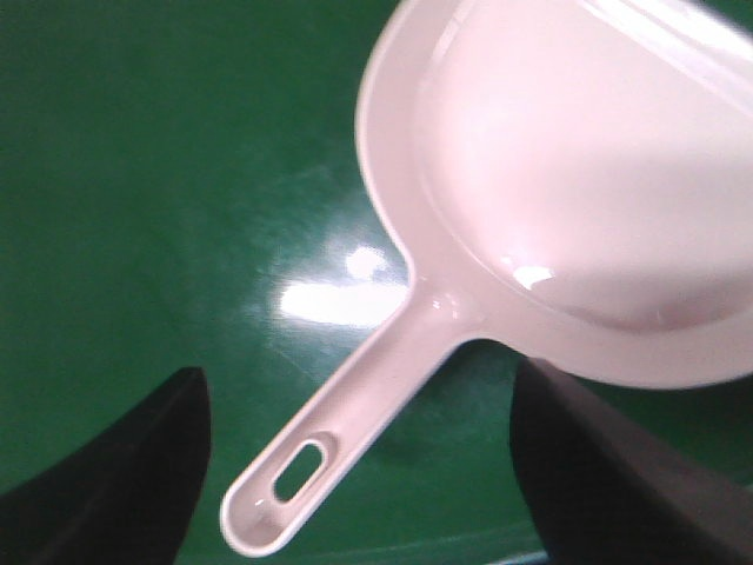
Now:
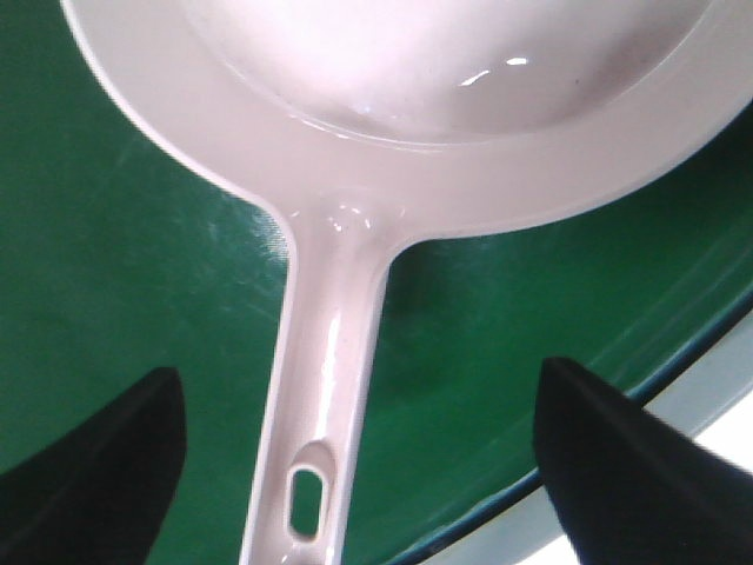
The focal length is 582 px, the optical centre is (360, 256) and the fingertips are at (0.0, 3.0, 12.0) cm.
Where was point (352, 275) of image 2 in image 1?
[426, 337]
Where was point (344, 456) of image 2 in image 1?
[348, 457]
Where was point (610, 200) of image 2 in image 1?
[620, 384]
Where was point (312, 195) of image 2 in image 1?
[437, 276]
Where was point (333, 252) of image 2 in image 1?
[424, 316]
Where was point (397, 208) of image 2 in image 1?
[479, 315]
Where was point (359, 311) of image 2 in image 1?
[419, 362]
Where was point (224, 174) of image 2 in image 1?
[395, 226]
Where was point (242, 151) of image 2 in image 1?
[408, 221]
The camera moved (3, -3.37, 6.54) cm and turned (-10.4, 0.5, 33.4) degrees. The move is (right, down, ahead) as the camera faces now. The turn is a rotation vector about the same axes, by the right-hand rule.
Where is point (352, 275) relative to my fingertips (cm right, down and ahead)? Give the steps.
In image 1: (426, 337)
Lens distortion: small
Corrected for the turn = (426, 337) rotated by (10.4, -0.5, -33.4) degrees = (425, 189)
Shift in y = 189 - 275 = -86 px
Pixels from centre = 189 - 256 = -67 px
Depth = (focal length × move down - pixels from centre × move ahead) / shift = (582 × (-3.37) - (-67) × 6.54) / (-86) = (-1961.34 - (-438.18)) / (-86) = -1523.16 / (-86) = 17.7 cm
Right of the camera = (x - centre x) × depth / focal length = (352 - 360) × 17.7 / 582 = -0.2 cm
Down from the camera = (y - centre y) × depth / focal length = (275 - 256) × 17.7 / 582 = 0.6 cm
From the fingertips = (right, down, depth) - fingertips = (-0.2, 0.6, 17.7) - (0.0, 3.0, 12.0) = (-0.2, -2.4, 5.7) cm
Between the fingers? no
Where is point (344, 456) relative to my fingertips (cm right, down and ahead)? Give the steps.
In image 1: (348, 457)
Lens distortion: small
Corrected for the turn = (348, 457) rotated by (10.4, -0.5, -33.4) degrees = (422, 326)
Shift in y = 326 - 456 = -130 px
Pixels from centre = 326 - 256 = 70 px
Depth = (focal length × move down - pixels from centre × move ahead) / shift = (582 × (-3.37) - 70 × 6.54) / (-130) = (-1961.34 - 457.8) / (-130) = -2419.14 / (-130) = 18.6 cm
Right of the camera = (x - centre x) × depth / focal length = (344 - 360) × 18.6 / 582 = -0.5 cm
Down from the camera = (y - centre y) × depth / focal length = (456 - 256) × 18.6 / 582 = 6.4 cm
From the fingertips = (right, down, depth) - fingertips = (-0.5, 6.4, 18.6) - (0.0, 3.0, 12.0) = (-0.5, 3.4, 6.6) cm
Between the fingers? no
